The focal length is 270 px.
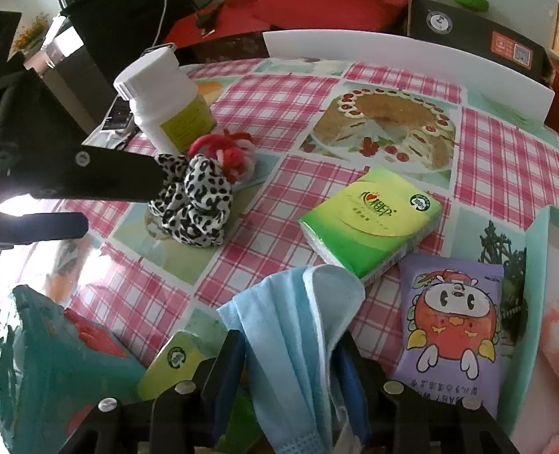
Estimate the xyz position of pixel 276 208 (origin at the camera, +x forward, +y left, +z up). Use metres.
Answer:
(0.175, 0.002, 0.012)

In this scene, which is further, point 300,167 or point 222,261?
point 300,167

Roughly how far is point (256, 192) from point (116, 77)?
55.4cm

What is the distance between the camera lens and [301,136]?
20.9cm

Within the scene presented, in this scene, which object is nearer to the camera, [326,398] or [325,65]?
[326,398]

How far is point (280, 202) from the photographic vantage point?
0.18 meters

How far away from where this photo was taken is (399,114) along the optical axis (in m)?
0.20

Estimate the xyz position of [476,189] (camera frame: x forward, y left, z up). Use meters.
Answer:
(0.146, -0.133, 0.031)

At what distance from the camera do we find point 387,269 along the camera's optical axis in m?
0.13

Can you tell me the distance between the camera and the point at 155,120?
0.18m

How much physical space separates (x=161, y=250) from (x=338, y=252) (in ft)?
0.42

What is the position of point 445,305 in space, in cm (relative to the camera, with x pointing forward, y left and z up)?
(9.7, -7.3, -3.2)

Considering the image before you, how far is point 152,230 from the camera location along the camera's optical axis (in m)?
0.20

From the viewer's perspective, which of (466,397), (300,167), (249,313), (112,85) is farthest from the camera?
(112,85)

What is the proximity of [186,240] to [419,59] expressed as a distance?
12.83 inches

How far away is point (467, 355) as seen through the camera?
0.08 m

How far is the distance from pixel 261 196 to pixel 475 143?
17.9cm

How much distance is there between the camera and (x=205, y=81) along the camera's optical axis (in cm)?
32.3

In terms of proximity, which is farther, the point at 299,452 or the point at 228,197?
the point at 228,197

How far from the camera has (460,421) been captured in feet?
0.16

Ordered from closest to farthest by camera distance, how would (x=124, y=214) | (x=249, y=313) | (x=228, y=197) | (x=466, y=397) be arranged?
1. (x=466, y=397)
2. (x=249, y=313)
3. (x=228, y=197)
4. (x=124, y=214)

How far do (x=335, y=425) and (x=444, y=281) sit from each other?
0.264 ft

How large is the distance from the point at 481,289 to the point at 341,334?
72mm
